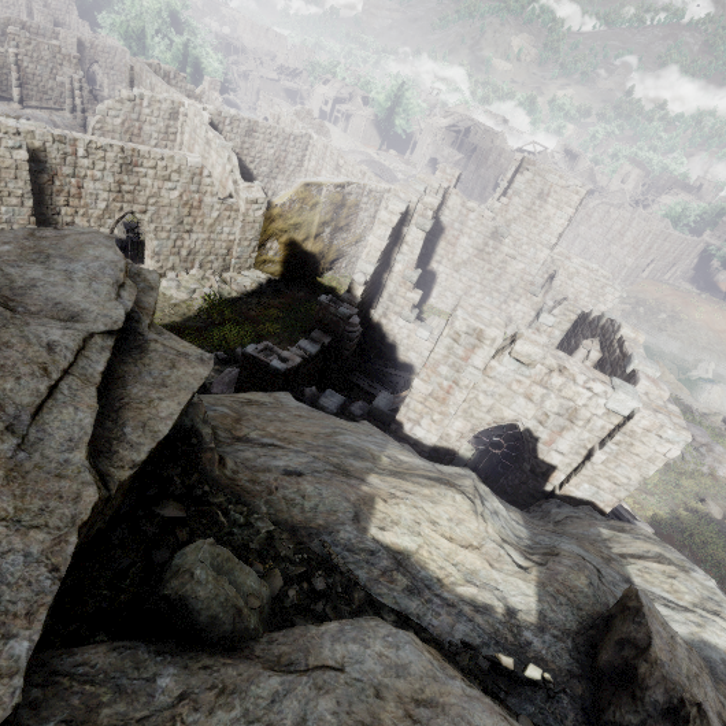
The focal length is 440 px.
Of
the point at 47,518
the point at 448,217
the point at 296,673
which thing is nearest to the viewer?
the point at 47,518

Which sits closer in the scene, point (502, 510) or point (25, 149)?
point (502, 510)

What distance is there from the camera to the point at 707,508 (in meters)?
19.6

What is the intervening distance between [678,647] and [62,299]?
7539 mm

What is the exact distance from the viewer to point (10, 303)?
414cm

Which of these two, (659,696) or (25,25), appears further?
(25,25)

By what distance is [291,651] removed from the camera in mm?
3302

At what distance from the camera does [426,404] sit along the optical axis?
11403 mm

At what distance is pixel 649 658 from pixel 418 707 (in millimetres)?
2749

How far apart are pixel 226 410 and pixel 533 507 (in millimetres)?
7088

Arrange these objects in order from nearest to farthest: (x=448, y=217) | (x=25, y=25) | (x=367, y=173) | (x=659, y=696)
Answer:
(x=659, y=696) < (x=448, y=217) < (x=367, y=173) < (x=25, y=25)

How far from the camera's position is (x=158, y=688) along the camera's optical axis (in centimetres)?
270

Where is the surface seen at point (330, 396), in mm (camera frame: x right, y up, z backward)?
(-961, -1029, -13344)

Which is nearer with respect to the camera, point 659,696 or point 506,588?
point 659,696

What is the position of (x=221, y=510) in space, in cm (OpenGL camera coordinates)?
(-149, -156, -464)

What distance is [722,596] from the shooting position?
662 centimetres

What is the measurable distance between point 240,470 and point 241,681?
9.21 ft

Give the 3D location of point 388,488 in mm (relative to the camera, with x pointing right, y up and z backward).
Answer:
(352, -1709, -5915)

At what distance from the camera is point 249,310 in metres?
23.6

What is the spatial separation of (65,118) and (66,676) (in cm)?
4806

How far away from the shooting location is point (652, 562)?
6857 millimetres

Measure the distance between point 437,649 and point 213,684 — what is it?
2.50 metres

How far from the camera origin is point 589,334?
644 inches
